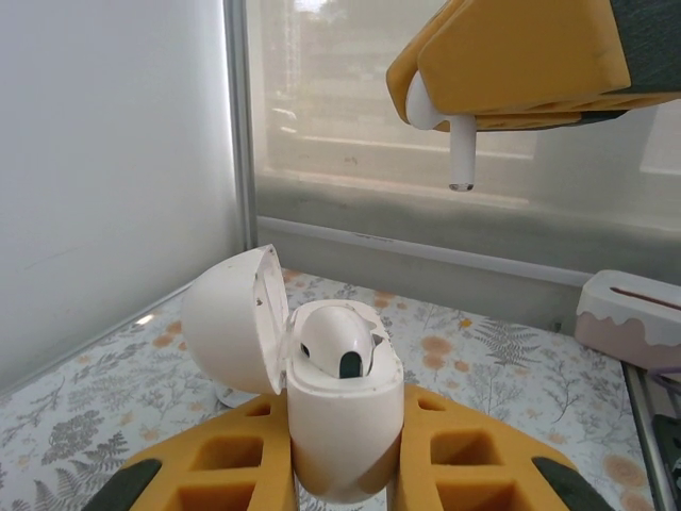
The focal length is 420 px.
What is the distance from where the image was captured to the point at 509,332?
668mm

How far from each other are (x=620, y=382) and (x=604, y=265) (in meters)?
0.23

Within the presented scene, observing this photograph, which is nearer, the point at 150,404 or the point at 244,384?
the point at 244,384

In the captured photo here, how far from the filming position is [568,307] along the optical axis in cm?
76.4

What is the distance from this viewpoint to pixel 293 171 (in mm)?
908

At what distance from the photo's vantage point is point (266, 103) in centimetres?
86.7

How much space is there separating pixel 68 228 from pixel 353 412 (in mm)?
682

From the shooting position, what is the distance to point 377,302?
2.469 ft

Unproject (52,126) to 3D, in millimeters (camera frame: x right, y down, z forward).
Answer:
(-386, -177, 565)

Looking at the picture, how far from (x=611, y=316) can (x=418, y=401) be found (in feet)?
2.11

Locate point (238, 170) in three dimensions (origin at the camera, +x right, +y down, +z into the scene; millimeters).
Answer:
(-205, -179, 882)

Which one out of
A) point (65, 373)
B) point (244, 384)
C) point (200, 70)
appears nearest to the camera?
point (244, 384)

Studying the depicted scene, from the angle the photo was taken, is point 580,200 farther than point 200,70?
No

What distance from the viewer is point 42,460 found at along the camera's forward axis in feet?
1.42

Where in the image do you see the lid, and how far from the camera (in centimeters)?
[232, 319], 6.9 centimeters

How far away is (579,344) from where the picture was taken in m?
0.64

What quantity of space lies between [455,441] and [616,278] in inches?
28.56

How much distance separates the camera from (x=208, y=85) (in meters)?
0.80

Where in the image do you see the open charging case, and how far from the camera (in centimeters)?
[343,421], 6.4 centimeters
